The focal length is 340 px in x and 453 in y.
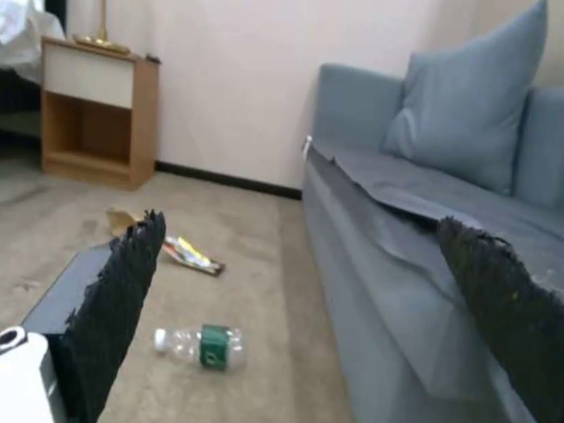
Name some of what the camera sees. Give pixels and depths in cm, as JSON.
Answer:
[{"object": "bottle", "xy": [200, 345], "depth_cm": 66.7}]

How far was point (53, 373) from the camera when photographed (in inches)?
2.74

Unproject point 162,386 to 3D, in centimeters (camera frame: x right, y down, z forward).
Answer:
(-22.6, 24.9, 61.8)

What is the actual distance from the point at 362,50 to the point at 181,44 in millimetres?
963

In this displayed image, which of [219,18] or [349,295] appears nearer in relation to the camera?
[349,295]

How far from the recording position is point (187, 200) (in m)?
1.55

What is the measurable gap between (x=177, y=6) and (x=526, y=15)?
4.975ft

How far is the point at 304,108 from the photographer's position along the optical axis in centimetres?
185.6

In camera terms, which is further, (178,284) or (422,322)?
(178,284)

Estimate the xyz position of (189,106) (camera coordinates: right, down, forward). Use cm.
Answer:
(-50.4, -42.8, 183.0)

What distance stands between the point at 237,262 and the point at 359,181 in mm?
521

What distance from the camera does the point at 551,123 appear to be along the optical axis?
3.501ft

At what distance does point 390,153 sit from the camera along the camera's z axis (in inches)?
63.97

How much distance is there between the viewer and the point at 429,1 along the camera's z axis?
1.78 meters

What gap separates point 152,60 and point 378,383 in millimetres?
1573

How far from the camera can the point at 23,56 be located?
4.178 feet

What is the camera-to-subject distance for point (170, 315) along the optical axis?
2.637ft

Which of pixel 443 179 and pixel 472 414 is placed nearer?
pixel 472 414
